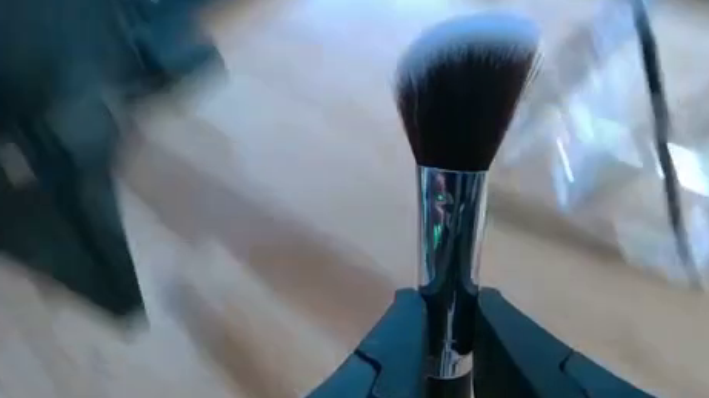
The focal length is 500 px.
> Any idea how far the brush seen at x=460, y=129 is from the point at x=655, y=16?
Roughly 331mm
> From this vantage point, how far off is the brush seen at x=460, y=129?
Roughly 93mm
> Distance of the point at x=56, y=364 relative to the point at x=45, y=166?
Roughly 127mm
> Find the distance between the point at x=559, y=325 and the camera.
Roughly 215mm
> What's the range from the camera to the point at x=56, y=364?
Roughly 260mm
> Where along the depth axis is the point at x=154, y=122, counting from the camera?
Roughly 372mm
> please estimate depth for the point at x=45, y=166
Roughly 186mm
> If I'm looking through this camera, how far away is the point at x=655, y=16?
Roughly 336mm
